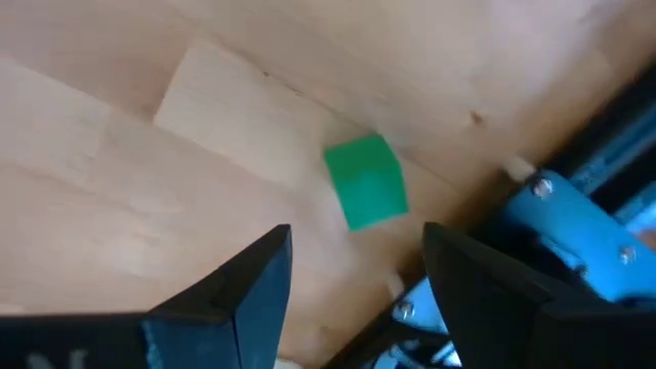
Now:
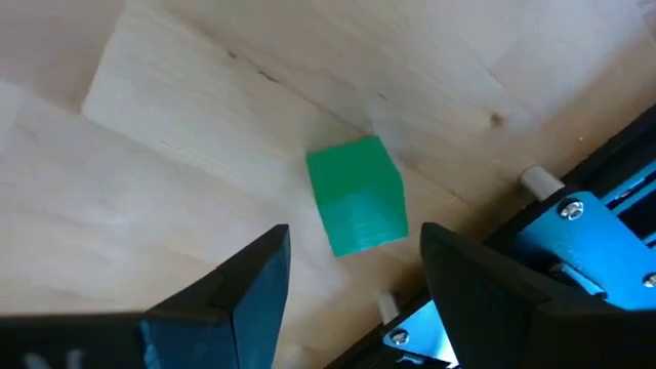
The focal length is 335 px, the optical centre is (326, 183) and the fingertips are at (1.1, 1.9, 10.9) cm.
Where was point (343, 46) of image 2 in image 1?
[351, 65]
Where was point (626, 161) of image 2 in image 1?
[588, 147]
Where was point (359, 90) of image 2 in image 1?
[364, 98]
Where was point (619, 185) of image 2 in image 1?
[583, 166]
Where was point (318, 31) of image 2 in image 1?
[331, 53]
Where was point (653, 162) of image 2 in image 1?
[608, 146]
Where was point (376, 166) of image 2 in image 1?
[380, 156]
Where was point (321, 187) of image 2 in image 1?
[337, 175]
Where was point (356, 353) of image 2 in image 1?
[368, 333]
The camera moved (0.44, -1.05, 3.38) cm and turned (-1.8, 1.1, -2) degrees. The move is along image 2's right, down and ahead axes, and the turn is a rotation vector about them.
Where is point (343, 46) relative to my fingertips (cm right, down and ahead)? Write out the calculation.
In image 1: (351, 65)
Lens distortion: small
Without the rotation = (351, 65) rotated by (1.8, -1.1, 2) degrees = (349, 54)
Disparity in y = 54 − 46 = 8 px, too small to triangulate
Estimated depth ≈ 11.5 cm
Right of the camera = (x − centre x) × depth ÷ focal length = (343 − 326) × 11.5 ÷ 335 = 0.6 cm
Down from the camera = (y − centre y) × depth ÷ focal length = (46 − 183) × 11.5 ÷ 335 = -4.7 cm
Offset = (right, down, depth) − fingertips = (0.6, -4.7, 11.5) − (1.1, 1.9, 10.9) = (-0.5, -6.6, 0.6) cm
Between the fingers? no
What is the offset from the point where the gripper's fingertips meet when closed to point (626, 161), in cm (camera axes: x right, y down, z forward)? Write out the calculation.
In image 1: (588, 147)
Lens distortion: small
Without the rotation = (588, 147) rotated by (1.8, -1.1, 2) degrees = (580, 146)
Disparity in x = 580 − 626 = -46 px
Pixels from centre = 580 − 326 = 254 px
Depth = (focal length × move right − pixels from centre × move ahead) ÷ disparity = (335 × 0.44 − 254 × 3.38) ÷ (-46) = (147.4 − 858.52) ÷ (-46) = -711.12 ÷ (-46) = 15.5 cm
Right of the camera ≈ 14.1 cm
Down from the camera ≈ -1.0 cm
Offset = (right, down, depth) − fingertips = (14.1, -1.0, 15.5) − (1.1, 1.9, 10.9) = (13.0, -2.9, 4.6) cm
Between the fingers? no
